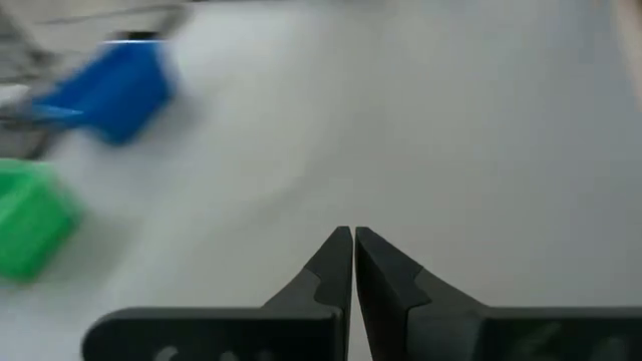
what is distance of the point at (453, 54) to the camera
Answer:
44.2 centimetres.
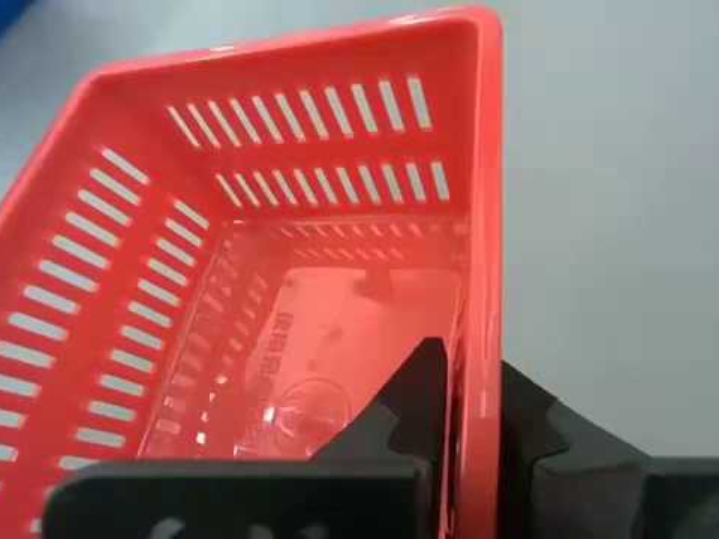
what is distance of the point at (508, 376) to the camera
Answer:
8.1 centimetres.
